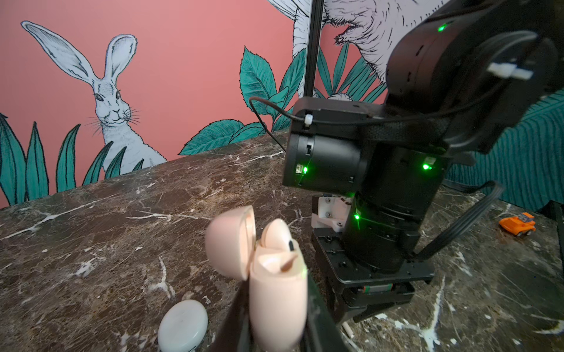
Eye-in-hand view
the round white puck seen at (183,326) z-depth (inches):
8.3
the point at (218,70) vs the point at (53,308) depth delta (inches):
14.0
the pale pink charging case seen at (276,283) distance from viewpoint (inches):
2.5
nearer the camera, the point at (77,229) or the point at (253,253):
point at (253,253)
